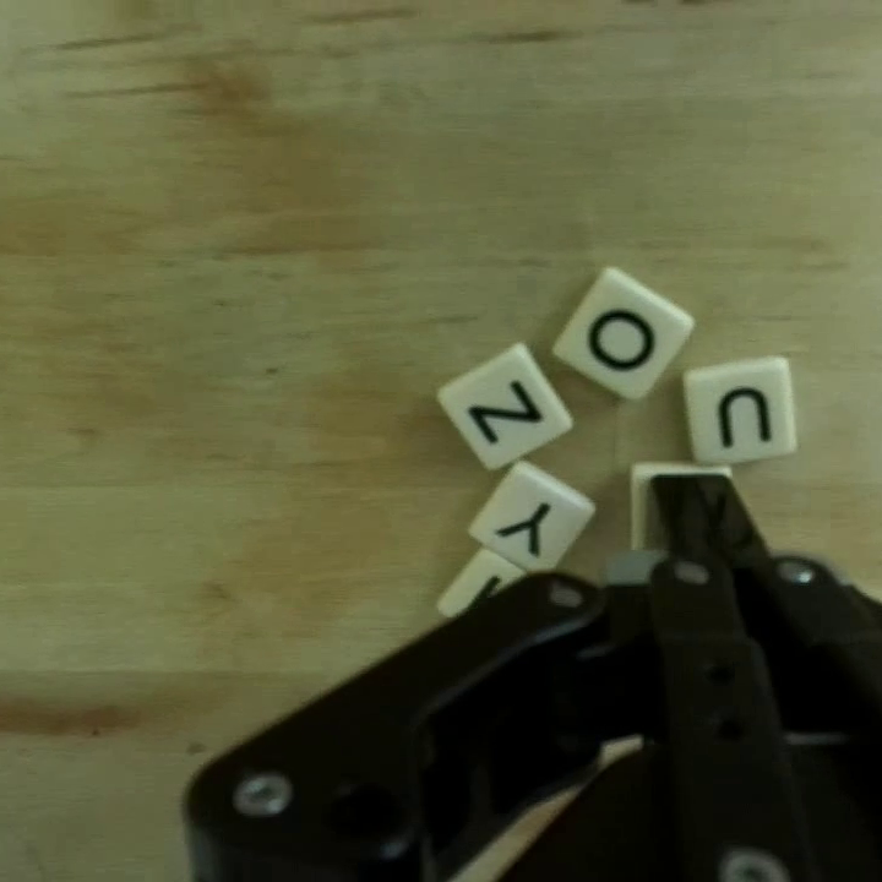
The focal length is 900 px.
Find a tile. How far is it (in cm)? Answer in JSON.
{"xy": [629, 328], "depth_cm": 15.7}
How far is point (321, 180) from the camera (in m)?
0.153
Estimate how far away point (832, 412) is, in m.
0.166
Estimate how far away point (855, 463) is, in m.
0.171
